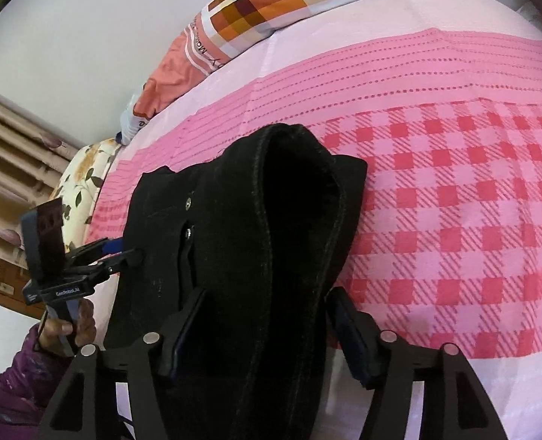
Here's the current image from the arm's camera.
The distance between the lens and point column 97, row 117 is 0.72 m.
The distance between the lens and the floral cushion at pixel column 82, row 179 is 0.62 m.
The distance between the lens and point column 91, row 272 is 0.18 m.
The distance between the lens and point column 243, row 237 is 0.10 m.
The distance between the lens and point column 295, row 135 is 0.10 m.
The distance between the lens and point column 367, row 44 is 0.18 m.
